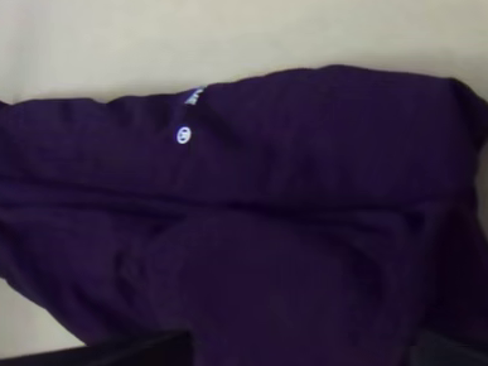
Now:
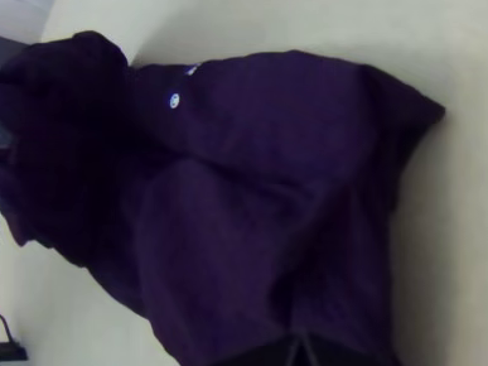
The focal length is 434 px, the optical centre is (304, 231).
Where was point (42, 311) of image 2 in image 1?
out of view
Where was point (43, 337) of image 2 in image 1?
out of view
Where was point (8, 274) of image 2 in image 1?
out of view
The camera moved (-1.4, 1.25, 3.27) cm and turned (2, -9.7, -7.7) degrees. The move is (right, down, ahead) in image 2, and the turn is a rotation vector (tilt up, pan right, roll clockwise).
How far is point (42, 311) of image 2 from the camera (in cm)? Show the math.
Match in image 1: out of view, so can't triangulate
Depth by eye: about 50.5 cm
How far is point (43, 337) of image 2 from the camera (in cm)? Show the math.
Match in image 1: out of view, so can't triangulate
Depth by eye: about 50.1 cm
